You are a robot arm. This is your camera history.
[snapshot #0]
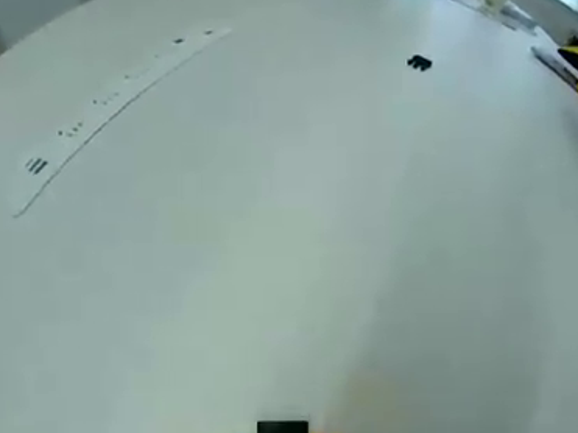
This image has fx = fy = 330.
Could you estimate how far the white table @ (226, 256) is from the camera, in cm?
15.5
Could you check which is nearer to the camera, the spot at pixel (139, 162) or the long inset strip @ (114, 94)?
spot at pixel (139, 162)
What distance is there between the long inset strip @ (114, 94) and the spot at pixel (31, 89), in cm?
16.3
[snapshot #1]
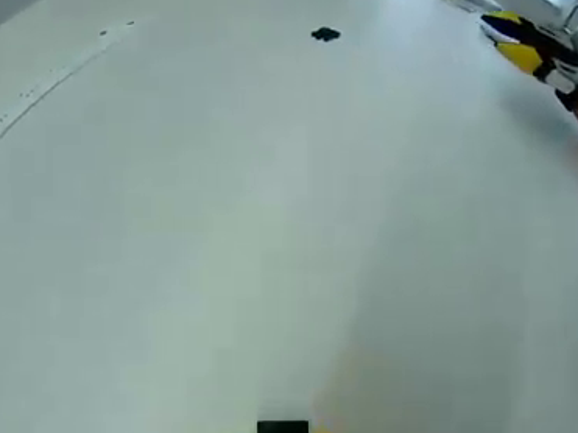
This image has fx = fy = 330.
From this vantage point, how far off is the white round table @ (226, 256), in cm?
15.2
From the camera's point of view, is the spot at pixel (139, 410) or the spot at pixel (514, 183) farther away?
spot at pixel (514, 183)
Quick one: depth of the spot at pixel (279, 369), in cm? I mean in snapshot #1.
12.5
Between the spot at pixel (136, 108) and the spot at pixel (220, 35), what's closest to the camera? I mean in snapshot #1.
spot at pixel (136, 108)
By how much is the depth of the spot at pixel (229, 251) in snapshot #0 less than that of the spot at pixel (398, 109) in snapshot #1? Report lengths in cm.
8.7
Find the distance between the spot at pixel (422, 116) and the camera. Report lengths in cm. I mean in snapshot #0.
23.8
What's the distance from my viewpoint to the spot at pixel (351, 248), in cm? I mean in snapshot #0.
16.0
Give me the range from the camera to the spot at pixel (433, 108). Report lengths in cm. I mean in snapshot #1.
25.6
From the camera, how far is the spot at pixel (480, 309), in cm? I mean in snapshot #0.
14.3
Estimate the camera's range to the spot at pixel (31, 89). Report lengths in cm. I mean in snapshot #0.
28.6
